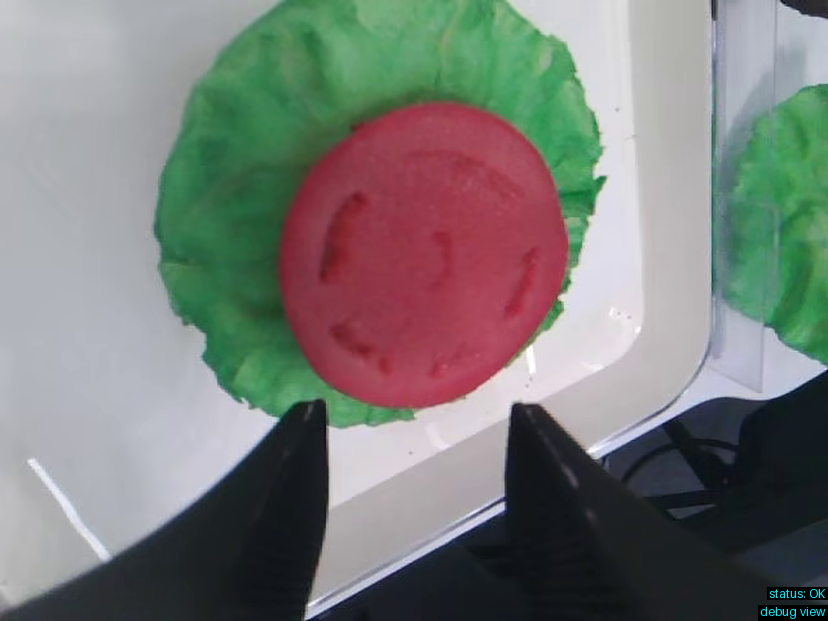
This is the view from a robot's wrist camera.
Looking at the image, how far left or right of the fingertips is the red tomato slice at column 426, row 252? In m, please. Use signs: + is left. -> -0.002
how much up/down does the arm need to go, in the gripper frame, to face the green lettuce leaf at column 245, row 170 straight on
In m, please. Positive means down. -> -0.042
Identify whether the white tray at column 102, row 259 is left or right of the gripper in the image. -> left
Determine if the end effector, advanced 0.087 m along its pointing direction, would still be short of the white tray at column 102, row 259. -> No
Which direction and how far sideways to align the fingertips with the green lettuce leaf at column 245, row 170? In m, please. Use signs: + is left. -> +0.039
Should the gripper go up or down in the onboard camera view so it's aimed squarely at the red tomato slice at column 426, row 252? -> up
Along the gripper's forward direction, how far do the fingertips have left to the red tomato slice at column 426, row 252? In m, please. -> 0.046
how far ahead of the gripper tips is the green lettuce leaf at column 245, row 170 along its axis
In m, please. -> 0.040
